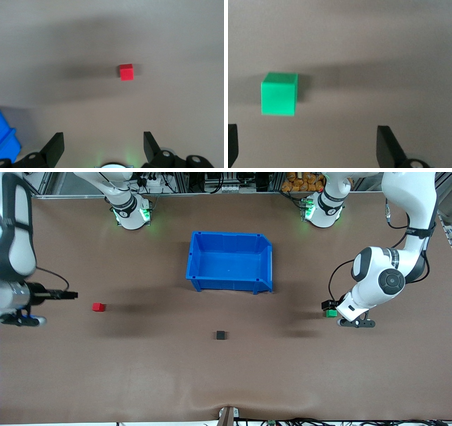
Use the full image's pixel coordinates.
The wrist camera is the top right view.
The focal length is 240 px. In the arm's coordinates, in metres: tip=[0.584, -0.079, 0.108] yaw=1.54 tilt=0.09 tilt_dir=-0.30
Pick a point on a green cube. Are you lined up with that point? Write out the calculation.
Green cube: at (278, 94)
Spot straight below the gripper: (315, 92)
Error right in the image ≈ -0.033 m
Error up in the image ≈ 0.010 m
Image right, in the arm's axes = (cos(yaw), sin(yaw)) = (cos(1.54), sin(1.54)) = (0.031, 1.000)
Image up, in the arm's axes = (-sin(yaw), cos(yaw)) = (-1.000, 0.031)
Move = error right × image right + error up × image up = -0.033 × (0.031, 1.000) + 0.010 × (-1.000, 0.031) = (-0.011, -0.033) m
Target = tip + move = (0.584, -0.079) + (-0.011, -0.033) = (0.573, -0.112) m
Length of the move = √((-0.011)² + (-0.033)²) = 0.035 m
Lined up (within 0.02 m)? 0.035 ≥ 0.02, so no
